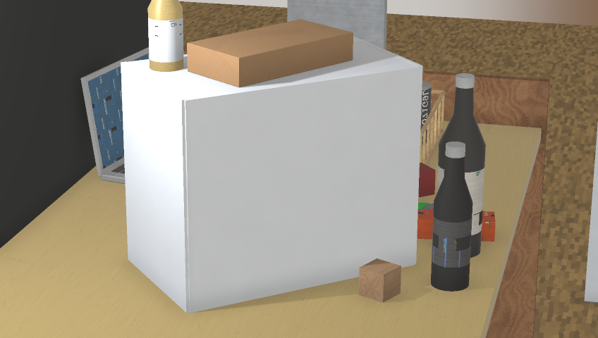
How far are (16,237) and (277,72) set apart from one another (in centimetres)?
59.0

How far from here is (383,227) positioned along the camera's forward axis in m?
2.302

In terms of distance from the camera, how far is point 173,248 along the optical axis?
7.167ft

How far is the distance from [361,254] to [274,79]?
1.070ft

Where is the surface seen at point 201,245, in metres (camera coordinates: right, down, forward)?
(-0.145, 0.113, 2.150)

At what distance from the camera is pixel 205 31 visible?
6635 millimetres

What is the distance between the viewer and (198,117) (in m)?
2.085

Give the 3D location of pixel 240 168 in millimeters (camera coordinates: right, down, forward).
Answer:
(-86, -1, 2144)

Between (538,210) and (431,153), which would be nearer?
(431,153)

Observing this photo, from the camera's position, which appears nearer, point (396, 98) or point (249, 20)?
point (396, 98)

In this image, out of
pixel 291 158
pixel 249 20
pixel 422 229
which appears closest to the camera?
pixel 291 158

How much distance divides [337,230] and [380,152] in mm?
139

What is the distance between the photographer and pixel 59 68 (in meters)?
2.596

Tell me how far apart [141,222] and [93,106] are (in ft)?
1.577

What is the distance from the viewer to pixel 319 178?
2215 mm

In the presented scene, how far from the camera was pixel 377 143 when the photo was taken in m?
2.248

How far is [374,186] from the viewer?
227.0cm
